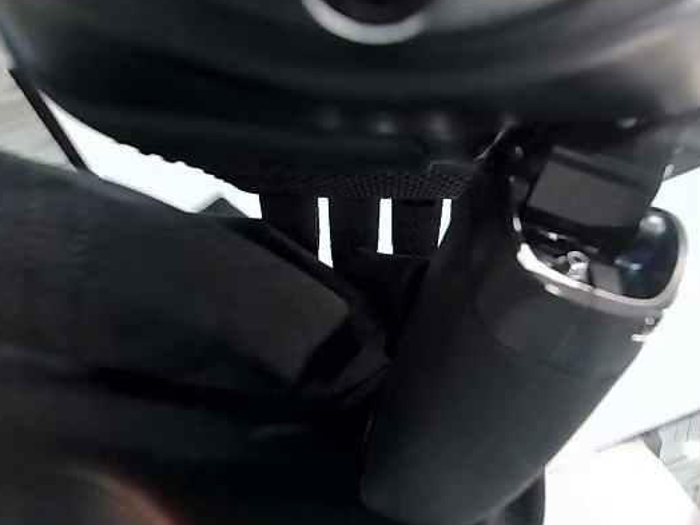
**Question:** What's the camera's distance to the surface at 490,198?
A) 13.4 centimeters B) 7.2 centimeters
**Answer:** B

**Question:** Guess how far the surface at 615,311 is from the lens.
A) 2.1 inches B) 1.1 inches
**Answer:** A

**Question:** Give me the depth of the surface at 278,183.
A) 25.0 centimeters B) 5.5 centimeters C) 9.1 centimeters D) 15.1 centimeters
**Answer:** C

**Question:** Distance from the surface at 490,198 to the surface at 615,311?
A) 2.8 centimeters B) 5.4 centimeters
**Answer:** A

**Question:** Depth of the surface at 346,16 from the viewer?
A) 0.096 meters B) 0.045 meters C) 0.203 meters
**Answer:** B

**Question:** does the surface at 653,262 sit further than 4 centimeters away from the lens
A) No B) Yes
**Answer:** B

